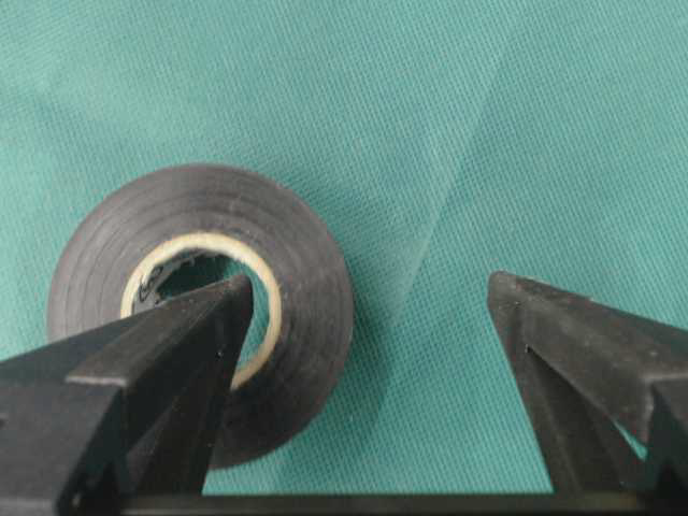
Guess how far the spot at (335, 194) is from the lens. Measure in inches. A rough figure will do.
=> Looks like 7 in.
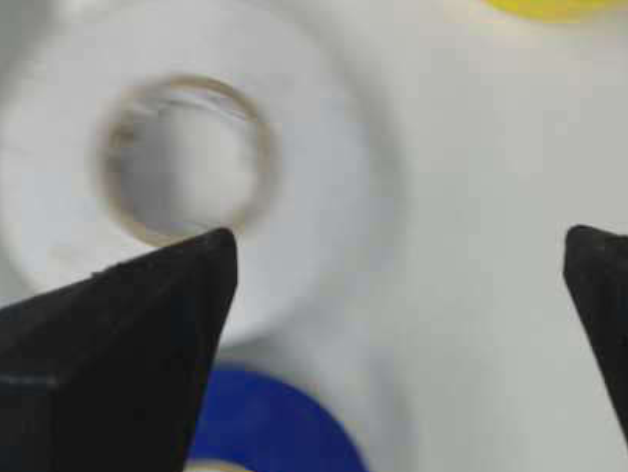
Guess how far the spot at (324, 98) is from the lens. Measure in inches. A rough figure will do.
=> Looks like 9 in.
